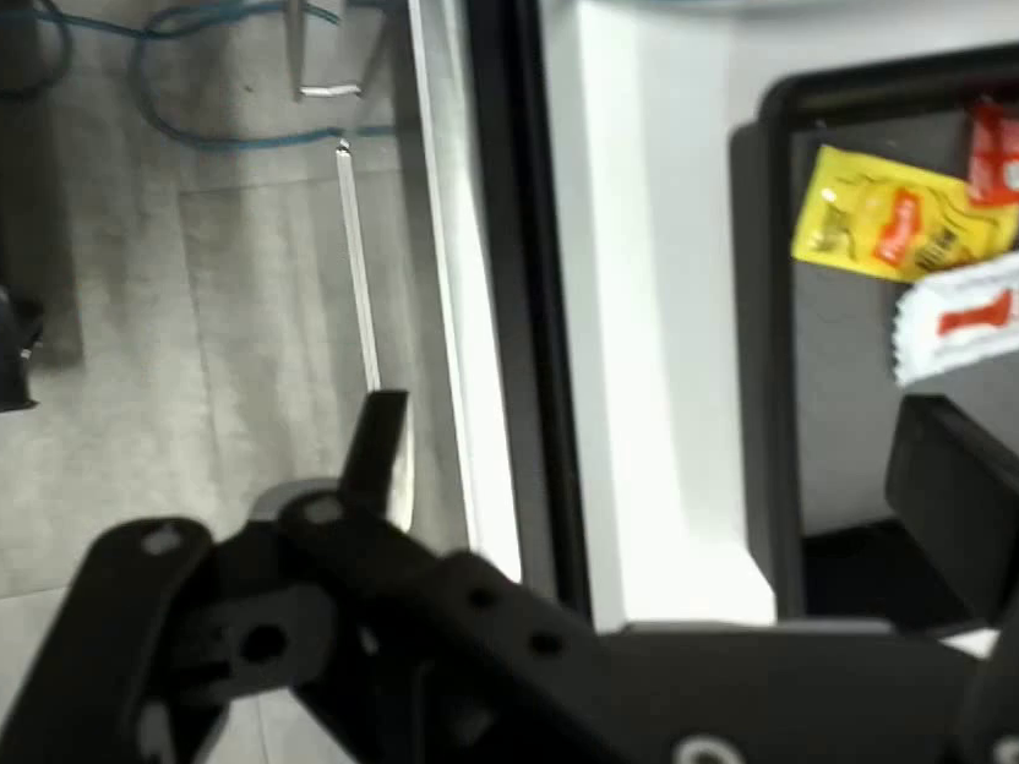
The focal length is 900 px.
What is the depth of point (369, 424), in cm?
14.3
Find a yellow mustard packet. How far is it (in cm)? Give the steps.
Location: (895, 227)
Edges: (893, 279), (921, 169)
Size in pixels = √((921 - 893)² + (279 - 169)²) = 114 px
Physical size ≈ 3.6 cm
Depth = focal length × physical size / size in pixels = 900 × 3.6 / 114 = 28.4 cm
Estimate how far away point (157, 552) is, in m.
0.10
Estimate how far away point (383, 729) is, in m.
0.10
